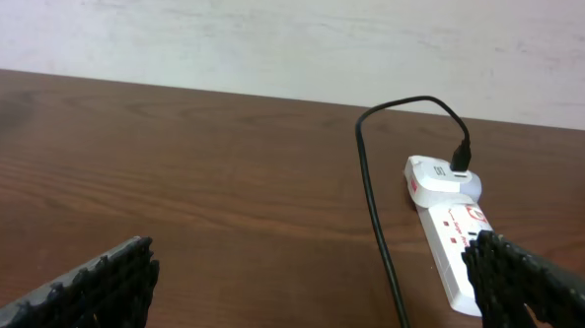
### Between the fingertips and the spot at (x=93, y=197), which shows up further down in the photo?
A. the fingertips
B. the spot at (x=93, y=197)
A

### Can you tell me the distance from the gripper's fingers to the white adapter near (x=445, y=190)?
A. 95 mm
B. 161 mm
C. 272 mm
C

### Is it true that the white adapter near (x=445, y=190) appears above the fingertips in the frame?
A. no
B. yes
B

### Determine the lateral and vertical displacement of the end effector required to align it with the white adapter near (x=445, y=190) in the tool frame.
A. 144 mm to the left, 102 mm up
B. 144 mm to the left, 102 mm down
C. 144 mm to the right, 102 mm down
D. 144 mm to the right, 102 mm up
C

